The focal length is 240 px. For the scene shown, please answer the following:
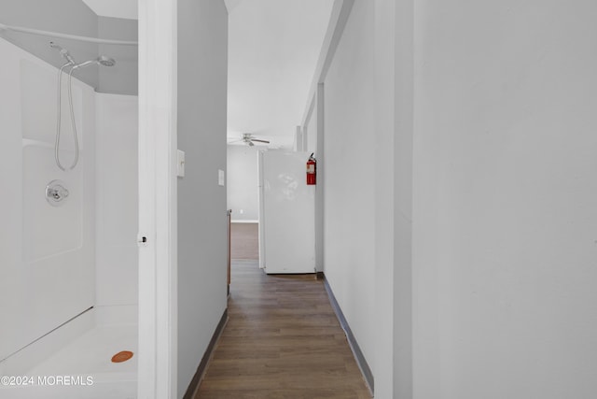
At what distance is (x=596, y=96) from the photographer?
1.35 ft

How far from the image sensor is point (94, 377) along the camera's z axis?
1.23 metres

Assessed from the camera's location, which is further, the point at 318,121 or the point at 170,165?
the point at 318,121

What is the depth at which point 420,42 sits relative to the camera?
35.7 inches

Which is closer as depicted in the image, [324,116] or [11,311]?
[11,311]

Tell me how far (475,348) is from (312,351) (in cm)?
130

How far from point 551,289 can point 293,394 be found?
135cm

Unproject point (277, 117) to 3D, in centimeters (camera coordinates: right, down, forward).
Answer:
(-49, -193, 570)

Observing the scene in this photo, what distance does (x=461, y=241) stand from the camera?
71 centimetres

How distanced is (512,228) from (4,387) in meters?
2.17

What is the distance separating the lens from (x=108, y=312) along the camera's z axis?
1891 millimetres

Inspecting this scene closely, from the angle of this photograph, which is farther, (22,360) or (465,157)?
(22,360)

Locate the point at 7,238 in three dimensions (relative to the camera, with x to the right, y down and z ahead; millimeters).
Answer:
(-1594, 215, 1329)

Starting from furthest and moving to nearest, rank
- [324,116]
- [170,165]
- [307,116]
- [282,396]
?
[307,116]
[324,116]
[282,396]
[170,165]

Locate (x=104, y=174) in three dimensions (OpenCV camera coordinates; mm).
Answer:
(-1528, -198, 1903)

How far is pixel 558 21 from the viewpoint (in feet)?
1.51

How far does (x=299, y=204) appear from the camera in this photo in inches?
133

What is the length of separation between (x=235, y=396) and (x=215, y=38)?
2.27m

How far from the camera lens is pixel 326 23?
8.07 ft

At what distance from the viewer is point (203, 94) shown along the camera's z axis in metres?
1.51

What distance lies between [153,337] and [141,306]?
0.45 ft

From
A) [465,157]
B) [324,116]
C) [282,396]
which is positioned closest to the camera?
[465,157]

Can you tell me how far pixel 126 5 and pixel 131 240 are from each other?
1.77 metres
